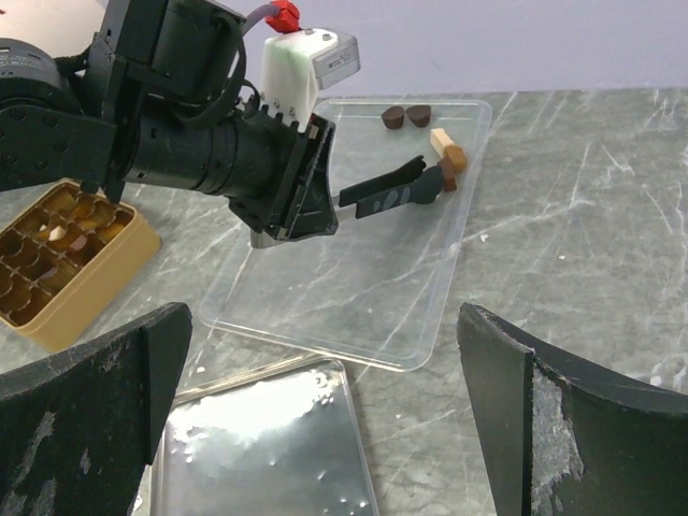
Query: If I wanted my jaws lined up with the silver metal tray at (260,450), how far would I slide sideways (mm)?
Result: 63 millimeters to the left
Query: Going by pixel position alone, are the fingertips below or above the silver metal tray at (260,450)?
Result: above
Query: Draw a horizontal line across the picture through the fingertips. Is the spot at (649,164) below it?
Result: no
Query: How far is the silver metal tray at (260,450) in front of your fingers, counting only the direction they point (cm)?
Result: 4.7 centimeters
